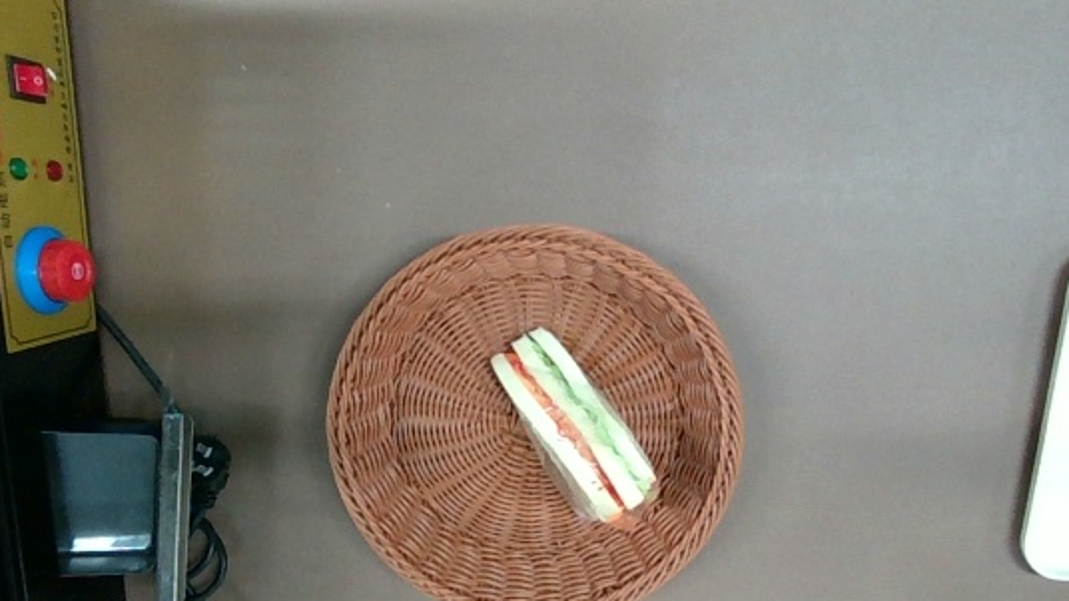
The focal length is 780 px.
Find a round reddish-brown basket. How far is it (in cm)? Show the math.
Position in the image: (417, 490)
Edge pixels: (326, 425), (742, 425)
Size in pixels = 742 − 326 = 416 px
Actual size ≈ 29.2 cm
Depth = focal length × actual size ÷ size in pixels = 780 × 29.2 ÷ 416 = 54.8 cm
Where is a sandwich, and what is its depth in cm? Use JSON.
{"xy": [579, 426], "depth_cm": 50.2}
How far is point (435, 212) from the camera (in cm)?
56.5
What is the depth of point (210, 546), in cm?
62.0
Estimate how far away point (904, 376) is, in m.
0.583
